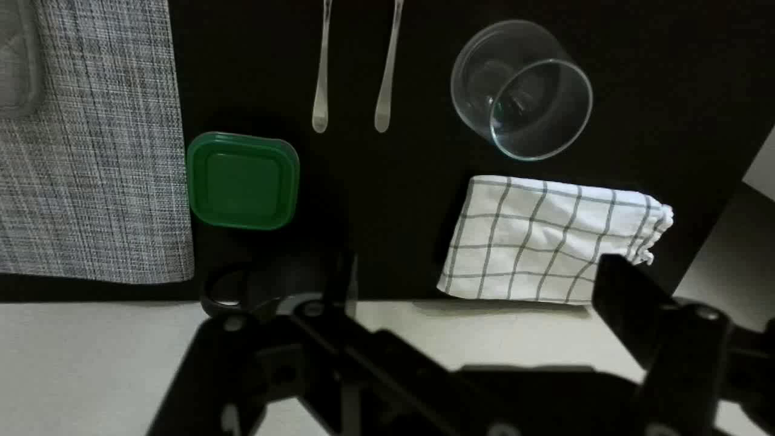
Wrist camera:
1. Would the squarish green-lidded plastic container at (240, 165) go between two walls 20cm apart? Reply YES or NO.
YES
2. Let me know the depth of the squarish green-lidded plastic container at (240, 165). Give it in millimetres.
It's roughly 373mm from the lens.
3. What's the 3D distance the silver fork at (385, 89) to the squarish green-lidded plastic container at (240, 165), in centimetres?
My estimate is 13.9cm.
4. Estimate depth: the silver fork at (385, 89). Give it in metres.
Roughly 0.383m from the viewpoint.
